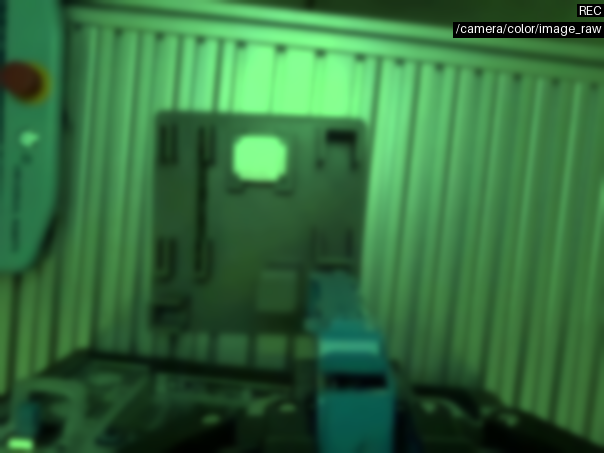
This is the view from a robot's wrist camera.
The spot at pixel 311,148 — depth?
around 44.2cm

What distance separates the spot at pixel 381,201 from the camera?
around 45.1cm

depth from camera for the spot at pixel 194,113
around 44.1cm

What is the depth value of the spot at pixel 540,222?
around 45.5cm

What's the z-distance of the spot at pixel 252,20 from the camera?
around 44.3cm

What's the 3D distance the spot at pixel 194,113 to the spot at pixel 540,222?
around 36.2cm

